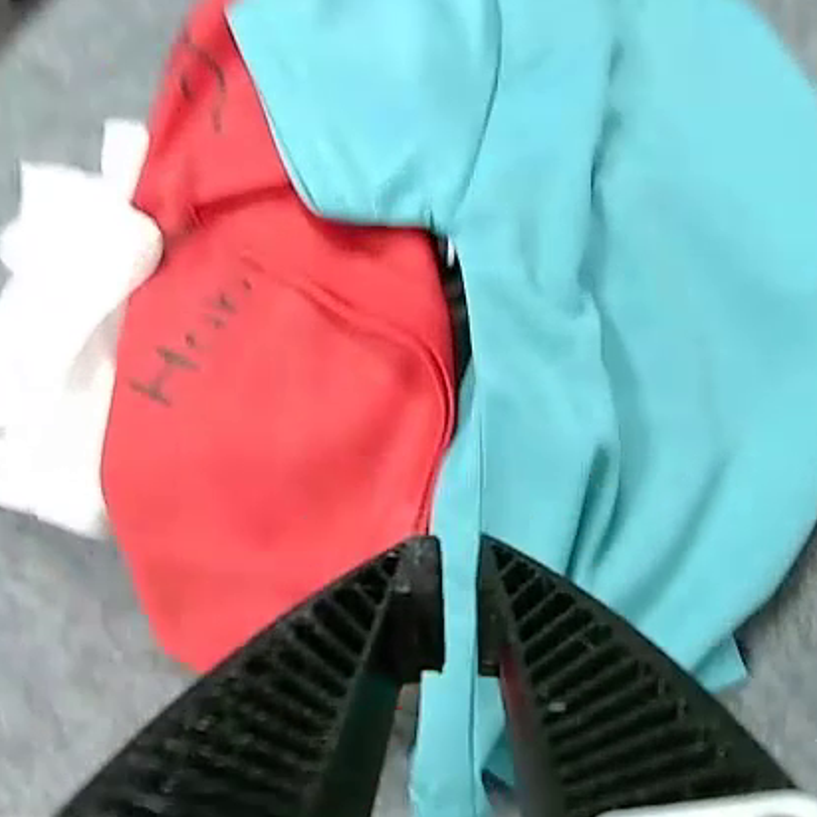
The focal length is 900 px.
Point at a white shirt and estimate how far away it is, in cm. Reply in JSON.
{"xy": [52, 346], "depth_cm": 31.3}
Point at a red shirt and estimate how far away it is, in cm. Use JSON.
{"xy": [280, 405], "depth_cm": 28.5}
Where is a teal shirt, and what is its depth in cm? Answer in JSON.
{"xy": [657, 288], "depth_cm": 29.3}
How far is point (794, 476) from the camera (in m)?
0.28
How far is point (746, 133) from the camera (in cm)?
31.2
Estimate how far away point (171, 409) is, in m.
0.29
